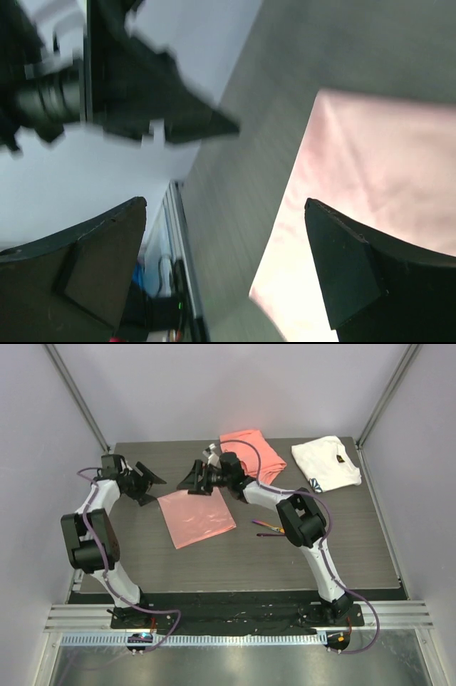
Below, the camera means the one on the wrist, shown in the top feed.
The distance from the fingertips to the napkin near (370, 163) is 138 mm.
